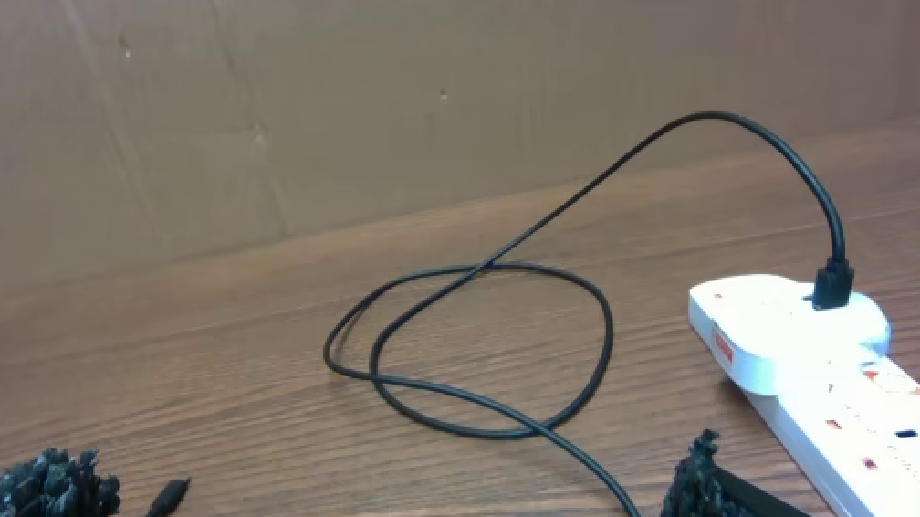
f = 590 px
The lateral move that lines the hand up with the white elongated power strip at pixel x=877, y=443 is 20.8 cm to the right.
The fingertips would come level with the white elongated power strip at pixel x=877, y=443 after a forward move of 12.5 cm.
